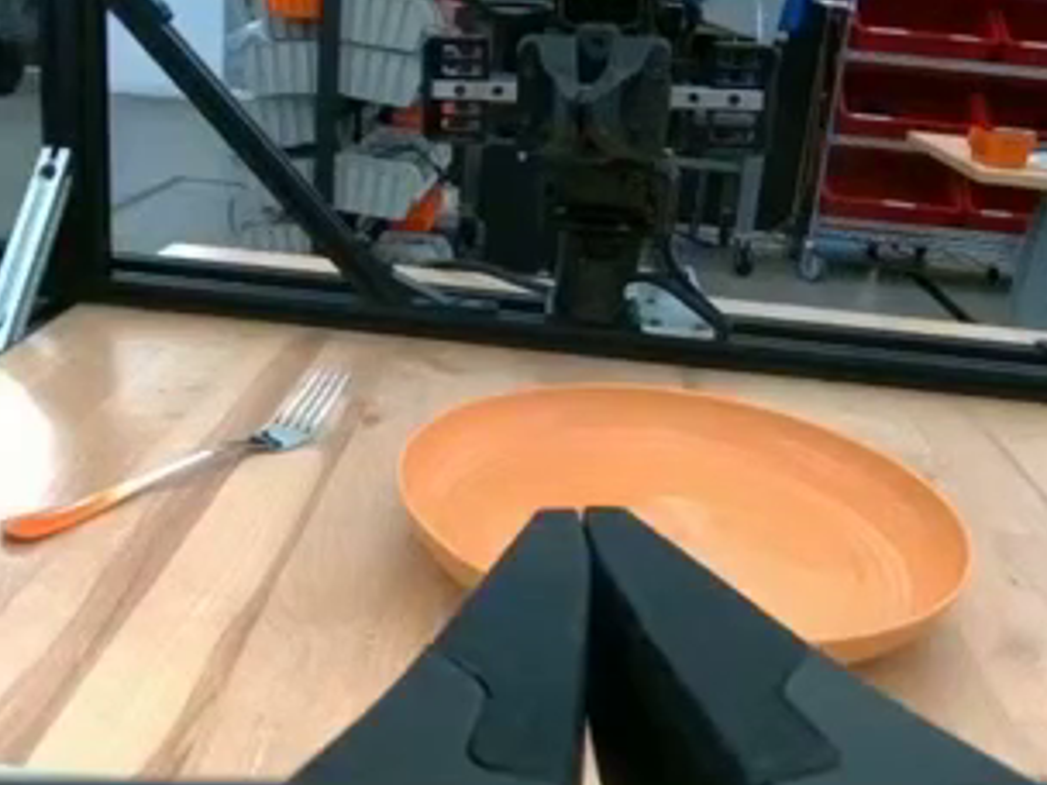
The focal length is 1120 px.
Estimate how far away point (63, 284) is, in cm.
75.1
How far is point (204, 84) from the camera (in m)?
0.707
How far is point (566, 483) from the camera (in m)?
0.541
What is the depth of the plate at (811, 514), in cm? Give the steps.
Physical size ~ 24.2 cm
Opposite edges: (403, 451), (966, 567)
Size in the image = sqrt((966 - 403)**2 + (567 - 451)**2) = 575 px
Depth = focal length * physical size / size in the image = 1120 * 24.2 / 575 = 47.1 cm
